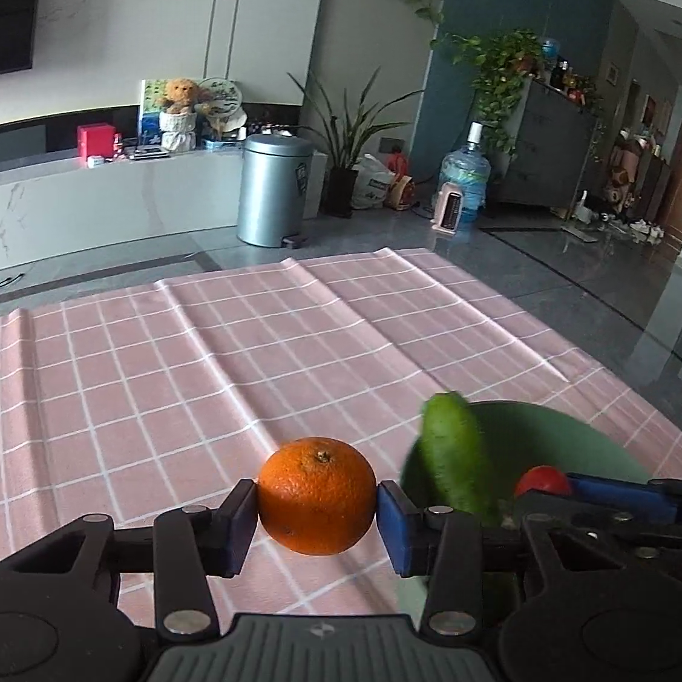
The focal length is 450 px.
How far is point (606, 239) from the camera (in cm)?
308.8
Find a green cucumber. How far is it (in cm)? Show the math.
Pixel: (455, 458)
Endpoints: (427, 472), (485, 449)
Apparent size = sqrt((485 - 427)^2 + (472 - 449)^2) = 62 px
Actual size: about 3.2 cm
Distance = focal length * actual size / apparent size = 450 * 3.2 / 62 = 23.2 cm
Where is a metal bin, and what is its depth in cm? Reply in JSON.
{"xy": [272, 189], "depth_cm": 149.3}
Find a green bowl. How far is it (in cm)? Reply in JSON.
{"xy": [561, 434], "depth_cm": 28.5}
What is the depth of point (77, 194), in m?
1.299
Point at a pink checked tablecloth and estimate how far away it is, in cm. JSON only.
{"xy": [138, 391], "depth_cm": 35.4}
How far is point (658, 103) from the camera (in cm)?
348.1
